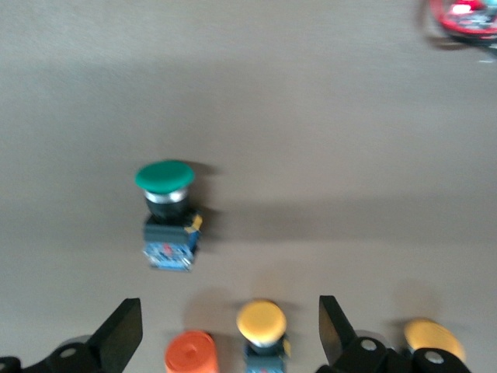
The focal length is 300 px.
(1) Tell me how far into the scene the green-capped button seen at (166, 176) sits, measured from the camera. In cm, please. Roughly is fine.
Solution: Close to 21 cm.
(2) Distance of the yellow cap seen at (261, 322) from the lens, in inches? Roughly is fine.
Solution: 10 in from the camera.
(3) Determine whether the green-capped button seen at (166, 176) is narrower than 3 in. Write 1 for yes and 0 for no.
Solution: 1
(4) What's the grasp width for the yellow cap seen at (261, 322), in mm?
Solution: My estimate is 39 mm.
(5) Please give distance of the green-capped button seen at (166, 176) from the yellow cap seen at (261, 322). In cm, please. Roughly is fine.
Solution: It comes to 14 cm.
